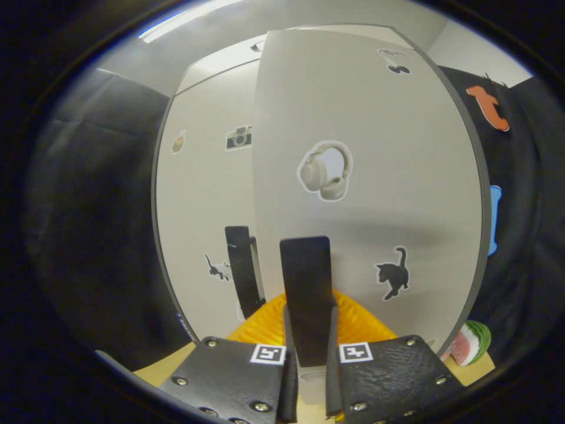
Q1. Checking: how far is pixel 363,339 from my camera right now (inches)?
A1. About 2.7 in.

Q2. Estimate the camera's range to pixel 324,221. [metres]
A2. About 0.154 m.

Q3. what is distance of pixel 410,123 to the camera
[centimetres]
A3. About 12.5 cm.

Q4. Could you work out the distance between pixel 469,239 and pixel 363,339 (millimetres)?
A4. About 151 mm.

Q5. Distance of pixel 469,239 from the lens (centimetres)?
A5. About 11.1 cm.

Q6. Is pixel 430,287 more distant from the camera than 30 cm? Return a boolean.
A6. False

